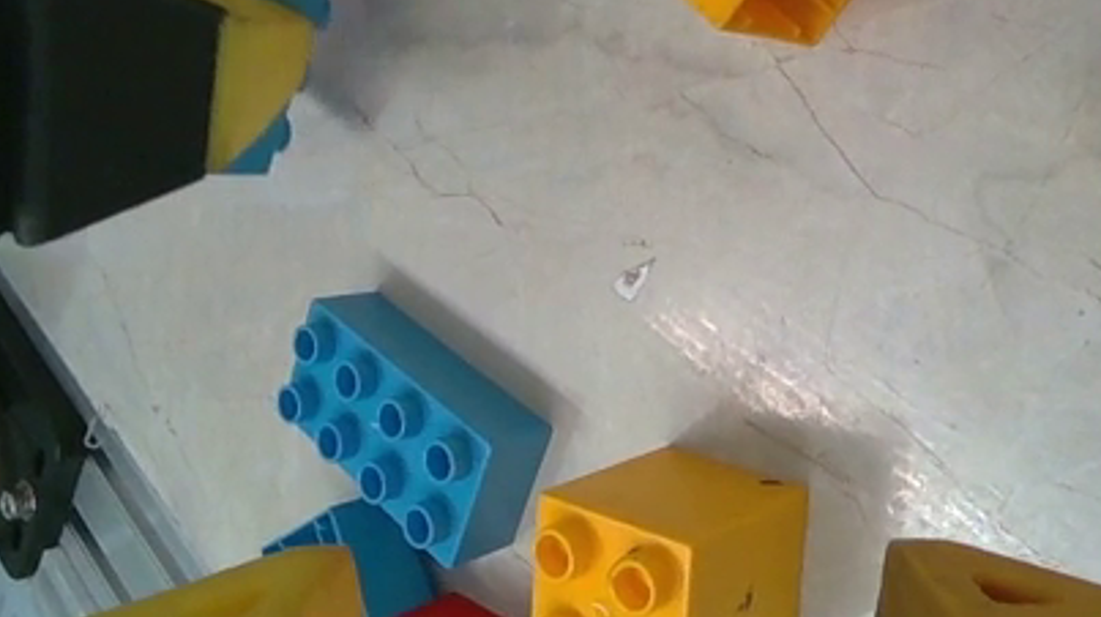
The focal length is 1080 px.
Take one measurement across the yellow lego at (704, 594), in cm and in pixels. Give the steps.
True size ≈ 4.9 cm
Edge pixels: (532, 581), (799, 602)
Size in pixels = √((799 − 532)² + (602 − 581)²) = 268 px
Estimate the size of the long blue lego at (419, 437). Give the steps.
True size ≈ 6.8 cm
Edge pixels: (294, 342), (522, 516)
Size in pixels = √((522 − 294)² + (516 − 342)²) = 287 px
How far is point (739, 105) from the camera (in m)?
0.200
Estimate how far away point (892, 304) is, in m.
0.183
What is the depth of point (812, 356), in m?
0.192
